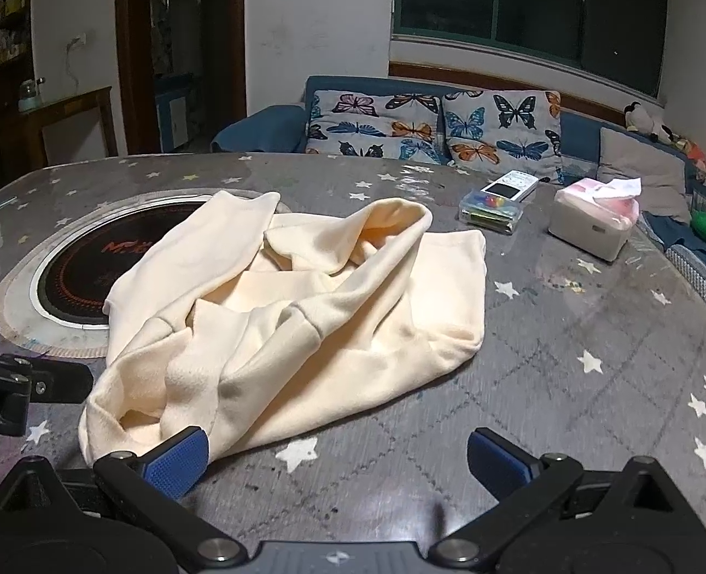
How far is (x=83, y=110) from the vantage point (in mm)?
1845

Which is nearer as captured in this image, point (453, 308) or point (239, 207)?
point (453, 308)

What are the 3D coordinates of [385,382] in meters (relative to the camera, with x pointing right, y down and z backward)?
(0.017, 0.049, -0.205)

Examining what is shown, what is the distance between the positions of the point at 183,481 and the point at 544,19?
315.2 cm

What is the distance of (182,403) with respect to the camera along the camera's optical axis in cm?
16.8

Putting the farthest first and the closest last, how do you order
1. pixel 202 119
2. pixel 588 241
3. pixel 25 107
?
pixel 202 119 → pixel 25 107 → pixel 588 241

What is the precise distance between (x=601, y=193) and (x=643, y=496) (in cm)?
40.3

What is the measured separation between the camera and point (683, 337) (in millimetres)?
272

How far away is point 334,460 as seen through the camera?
0.178m

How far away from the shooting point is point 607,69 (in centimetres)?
221.5

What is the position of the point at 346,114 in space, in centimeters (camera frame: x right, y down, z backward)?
(-2.5, -82.4, -181.0)

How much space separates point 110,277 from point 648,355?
0.454 metres

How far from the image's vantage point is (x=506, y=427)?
19.7cm

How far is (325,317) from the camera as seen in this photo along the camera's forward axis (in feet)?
0.592

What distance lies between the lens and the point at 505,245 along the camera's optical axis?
1.255ft

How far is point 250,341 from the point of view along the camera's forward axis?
0.184 meters

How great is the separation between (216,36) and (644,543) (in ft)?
13.703

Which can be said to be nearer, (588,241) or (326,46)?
(588,241)

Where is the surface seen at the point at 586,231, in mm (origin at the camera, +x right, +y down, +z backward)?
(250, -66, -383)

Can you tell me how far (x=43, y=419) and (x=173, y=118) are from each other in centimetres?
347.8

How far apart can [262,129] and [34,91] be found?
1.918m

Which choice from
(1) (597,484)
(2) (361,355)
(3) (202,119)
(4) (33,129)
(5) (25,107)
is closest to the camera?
(1) (597,484)

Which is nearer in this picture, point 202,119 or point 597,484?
point 597,484
